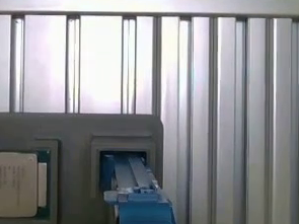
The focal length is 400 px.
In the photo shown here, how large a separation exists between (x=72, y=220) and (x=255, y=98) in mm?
153

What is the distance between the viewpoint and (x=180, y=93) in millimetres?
284

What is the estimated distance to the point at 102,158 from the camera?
23.9cm

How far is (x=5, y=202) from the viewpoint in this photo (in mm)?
253

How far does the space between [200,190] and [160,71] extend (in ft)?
0.287

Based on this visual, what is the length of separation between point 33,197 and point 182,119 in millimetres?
113

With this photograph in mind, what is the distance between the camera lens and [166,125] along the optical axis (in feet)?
0.930

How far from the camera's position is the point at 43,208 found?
0.259 metres

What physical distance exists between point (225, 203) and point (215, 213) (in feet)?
0.033

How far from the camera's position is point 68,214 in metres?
0.269

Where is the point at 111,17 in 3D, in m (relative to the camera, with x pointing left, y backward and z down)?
(0.027, -0.278, -0.067)

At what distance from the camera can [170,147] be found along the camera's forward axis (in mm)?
284

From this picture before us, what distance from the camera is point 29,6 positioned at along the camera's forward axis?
27.1 centimetres

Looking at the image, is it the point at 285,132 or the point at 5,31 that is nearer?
the point at 5,31

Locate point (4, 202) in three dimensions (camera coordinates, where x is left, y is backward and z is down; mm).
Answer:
(93, -253, 58)

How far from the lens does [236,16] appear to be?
28.8cm

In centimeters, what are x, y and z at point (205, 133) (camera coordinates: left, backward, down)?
(-3.8, -28.6, 1.5)

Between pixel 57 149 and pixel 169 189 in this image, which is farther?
pixel 169 189

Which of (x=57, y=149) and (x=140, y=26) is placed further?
(x=140, y=26)

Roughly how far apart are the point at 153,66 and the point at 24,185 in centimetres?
11.9

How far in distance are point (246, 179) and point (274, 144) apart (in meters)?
0.032
